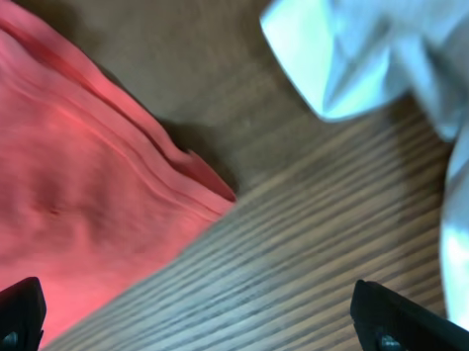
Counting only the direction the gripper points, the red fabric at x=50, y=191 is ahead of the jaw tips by 7.9 cm.
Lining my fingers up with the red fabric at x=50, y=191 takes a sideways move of 8.2 cm left.
